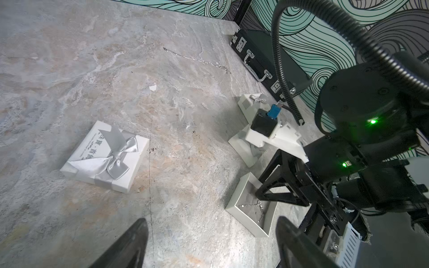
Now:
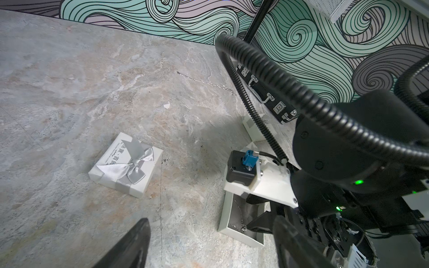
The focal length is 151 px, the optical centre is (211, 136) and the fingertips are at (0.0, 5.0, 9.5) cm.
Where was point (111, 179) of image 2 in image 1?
[89, 176]
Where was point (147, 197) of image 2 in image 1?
[135, 191]
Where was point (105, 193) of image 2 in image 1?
[86, 190]
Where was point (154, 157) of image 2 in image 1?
[138, 147]
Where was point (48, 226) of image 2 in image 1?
[19, 232]
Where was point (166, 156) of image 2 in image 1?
[154, 144]
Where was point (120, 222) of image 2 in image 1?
[105, 221]
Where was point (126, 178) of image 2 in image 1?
[106, 173]
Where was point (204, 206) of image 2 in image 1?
[197, 196]
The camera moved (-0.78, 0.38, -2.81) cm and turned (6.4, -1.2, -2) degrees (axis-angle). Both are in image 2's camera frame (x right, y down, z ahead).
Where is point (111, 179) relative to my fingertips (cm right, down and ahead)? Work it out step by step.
In image 1: (89, 176)
Lens distortion: small
With the camera's turn undone = (89, 176) rotated by (-6.4, 1.2, 2) degrees = (88, 189)
Disparity in x = 88 − 111 = -23 px
Pixels from centre = 88 − 211 = -123 px
Depth = (focal length × move right − pixels from centre × move ahead) / disparity = (151 × (-0.78) − (-123) × (-2.81)) / (-23) = (-117.78 − 345.63) / (-23) = -463.41 / (-23) = 20.1 cm
Right of the camera ≈ -13.3 cm
Down from the camera ≈ 5.4 cm
From the fingertips = (right, down, depth) − fingertips = (-13.3, 5.4, 20.1) − (0.0, 5.0, 9.5) = (-13.3, 0.4, 10.6) cm
Between the fingers? no
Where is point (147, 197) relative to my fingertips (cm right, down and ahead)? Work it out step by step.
In image 1: (135, 191)
Lens distortion: small
With the camera's turn undone = (135, 191) rotated by (-6.4, 1.2, 2) degrees = (133, 207)
Disparity in x = 133 − 147 = -14 px
Pixels from centre = 133 − 211 = -78 px
Depth = (focal length × move right − pixels from centre × move ahead) / disparity = (151 × (-0.78) − (-78) × (-2.81)) / (-14) = (-117.78 − 219.18) / (-14) = -336.96 / (-14) = 24.1 cm
Right of the camera ≈ -10.2 cm
Down from the camera ≈ 9.1 cm
From the fingertips = (right, down, depth) − fingertips = (-10.2, 9.1, 24.1) − (0.0, 5.0, 9.5) = (-10.2, 4.1, 14.6) cm
Between the fingers? no
